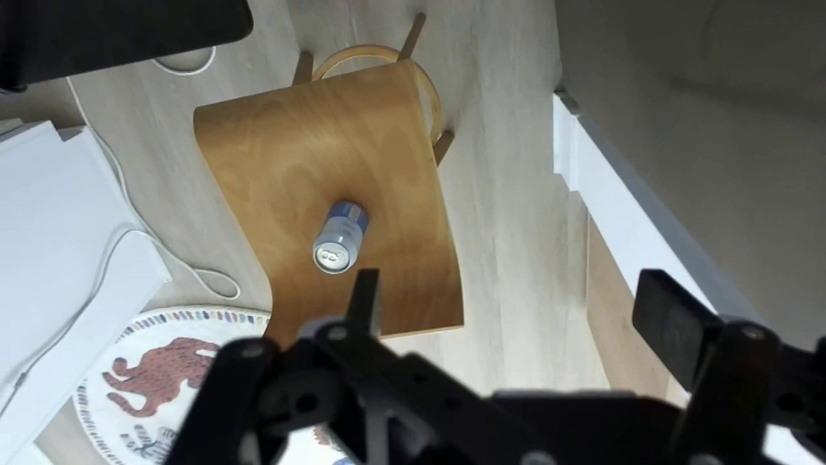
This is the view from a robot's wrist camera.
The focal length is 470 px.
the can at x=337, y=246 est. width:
0.06 meters
